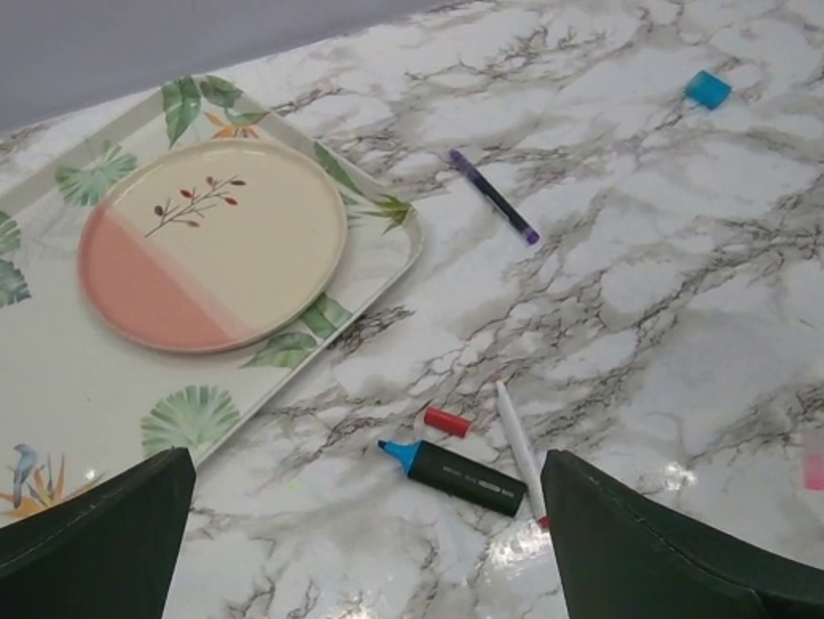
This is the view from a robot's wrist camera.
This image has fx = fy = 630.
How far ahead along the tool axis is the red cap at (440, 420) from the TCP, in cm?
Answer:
Approx. 17.4 centimetres.
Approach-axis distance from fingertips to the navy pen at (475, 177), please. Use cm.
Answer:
Around 38.5 centimetres to go.
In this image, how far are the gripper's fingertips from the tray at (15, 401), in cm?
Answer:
The tray at (15, 401) is 39.7 centimetres away.
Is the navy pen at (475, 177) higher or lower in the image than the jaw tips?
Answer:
The navy pen at (475, 177) is higher in the image.
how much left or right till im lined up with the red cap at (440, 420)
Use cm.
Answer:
3.8 centimetres right, roughly.
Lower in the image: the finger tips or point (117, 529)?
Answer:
Point (117, 529) is lower in the image.
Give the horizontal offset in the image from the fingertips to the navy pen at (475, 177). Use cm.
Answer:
Probably 7.5 centimetres right.
